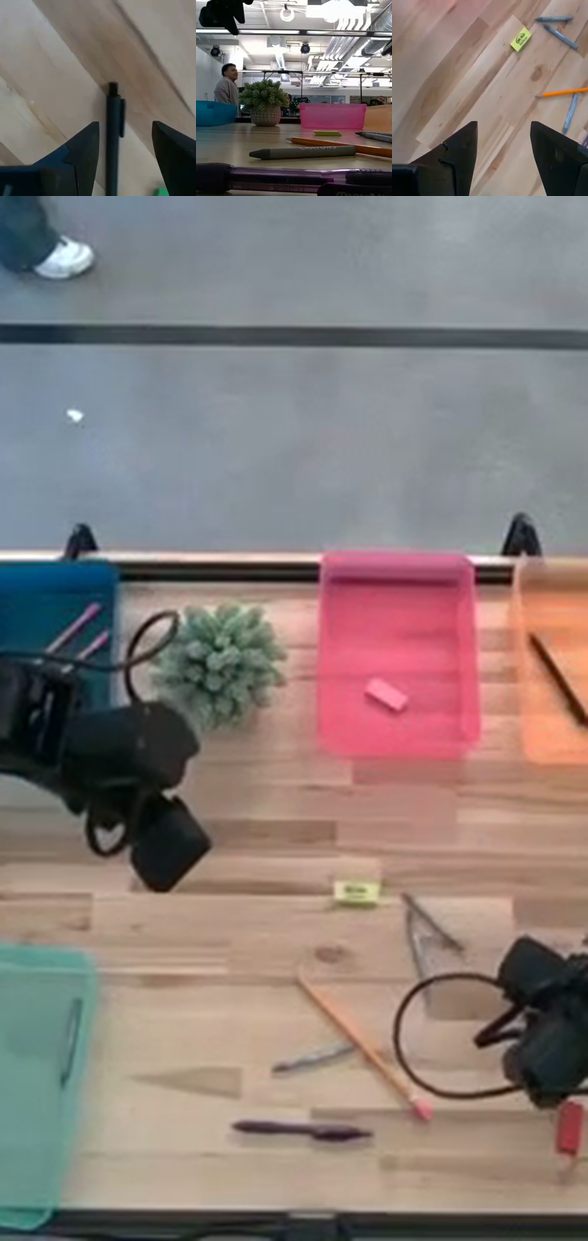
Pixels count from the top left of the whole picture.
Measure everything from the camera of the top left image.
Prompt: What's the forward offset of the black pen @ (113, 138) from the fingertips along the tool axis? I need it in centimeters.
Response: 1.8 cm

